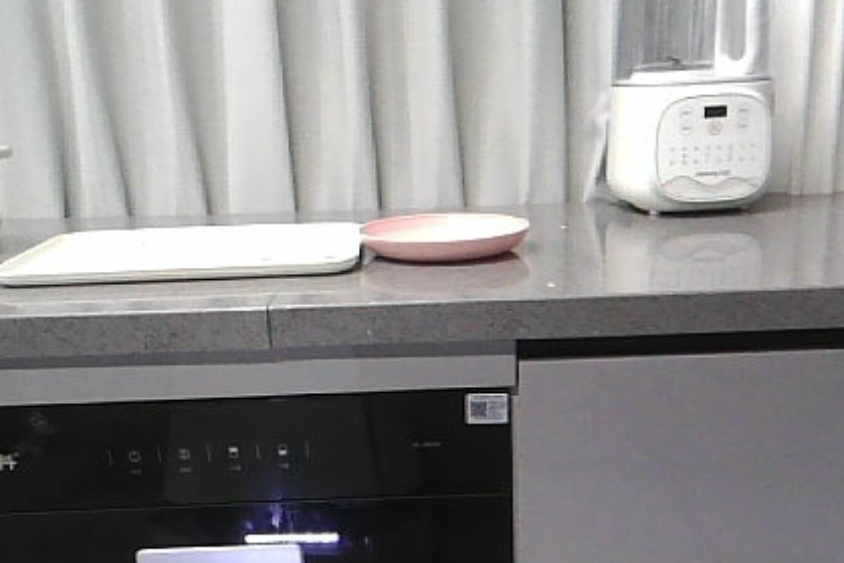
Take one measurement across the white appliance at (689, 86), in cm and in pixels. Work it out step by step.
Physical size ≈ 20.4 cm
Edges: (612, 86), (772, 86)
Apparent size = 772 - 612 = 160 px
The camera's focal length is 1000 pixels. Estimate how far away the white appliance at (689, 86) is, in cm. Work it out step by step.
Distance from the camera = focal length * physical size / apparent size = 1000 * 20.4 / 160 = 127.5 cm
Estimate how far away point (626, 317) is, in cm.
92.0
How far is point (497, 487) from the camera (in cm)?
99.1
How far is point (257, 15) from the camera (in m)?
1.421
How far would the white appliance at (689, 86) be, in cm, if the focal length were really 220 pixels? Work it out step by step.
Distance from the camera = focal length * physical size / apparent size = 220 * 20.4 / 160 = 28.1 cm
